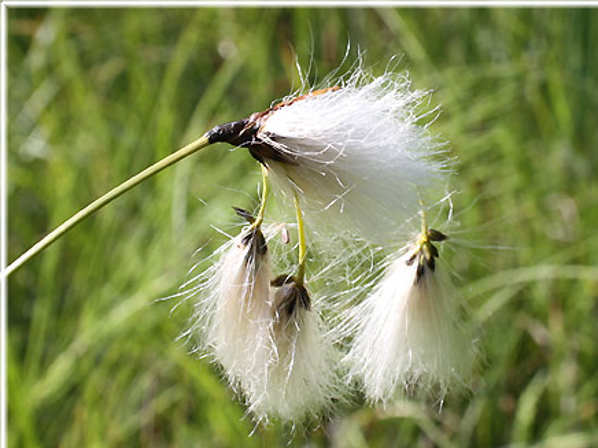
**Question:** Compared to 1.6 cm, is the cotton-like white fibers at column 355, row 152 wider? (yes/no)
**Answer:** Yes

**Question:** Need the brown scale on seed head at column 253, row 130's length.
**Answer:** 2.2 cm

